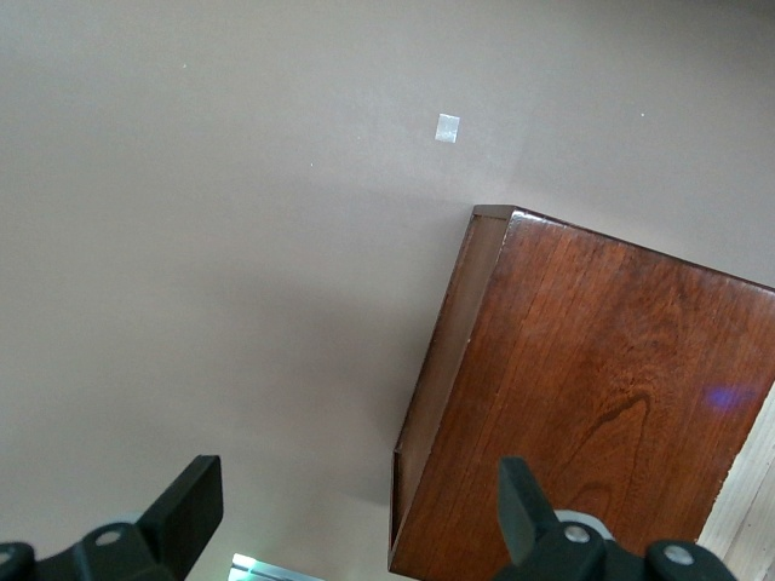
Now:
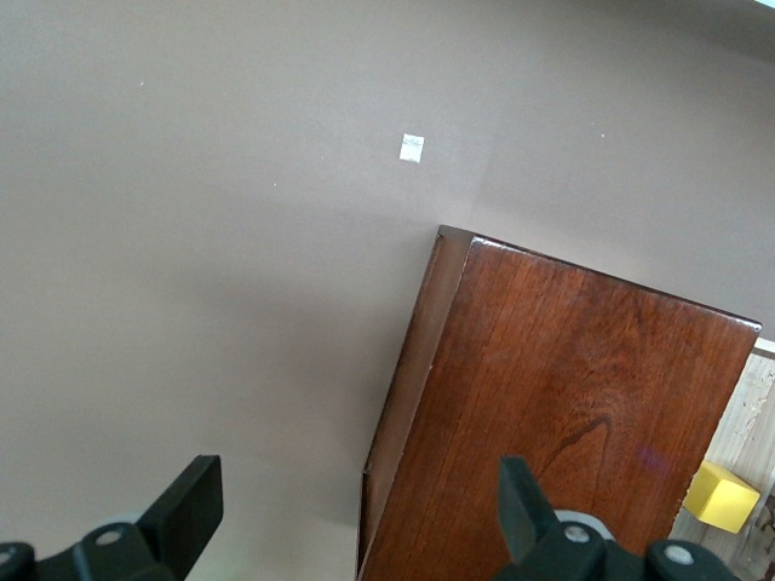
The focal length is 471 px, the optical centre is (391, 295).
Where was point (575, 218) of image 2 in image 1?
[613, 199]
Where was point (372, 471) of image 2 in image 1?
[403, 450]
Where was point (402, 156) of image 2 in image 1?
[438, 137]
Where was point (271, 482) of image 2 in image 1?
[305, 458]
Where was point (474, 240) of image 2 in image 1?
[514, 213]
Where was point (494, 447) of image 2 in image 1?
[531, 421]
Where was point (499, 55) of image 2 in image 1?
[537, 33]
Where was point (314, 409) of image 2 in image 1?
[347, 388]
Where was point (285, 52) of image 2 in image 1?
[323, 33]
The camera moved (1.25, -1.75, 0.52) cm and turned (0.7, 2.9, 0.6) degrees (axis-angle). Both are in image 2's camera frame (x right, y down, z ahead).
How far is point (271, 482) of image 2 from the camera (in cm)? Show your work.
In image 1: (305, 458)
Lens distortion: small
Without the rotation = (305, 458) rotated by (-0.7, -2.9, -0.6) degrees = (281, 467)
Parallax in y = 467 - 482 = -15 px
Pixels from centre = 467 - 295 = 172 px
Depth = (focal length * move down - pixels from centre * move ahead) / parallax = (471 * (-1.75) - 172 * 0.52) / (-15) = (-824.25 - 89.44) / (-15) = -913.69 / (-15) = 60.9 cm
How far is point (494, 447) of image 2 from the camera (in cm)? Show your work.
In image 1: (531, 421)
Lens distortion: small
Without the rotation = (531, 421) rotated by (-0.7, -2.9, -0.6) degrees = (507, 424)
Parallax in y = 424 - 447 = -23 px
Pixels from centre = 424 - 295 = 129 px
Depth = (focal length * move down - pixels from centre * move ahead) / parallax = (471 * (-1.75) - 129 * 0.52) / (-23) = (-824.25 - 67.08) / (-23) = -891.33 / (-23) = 38.8 cm
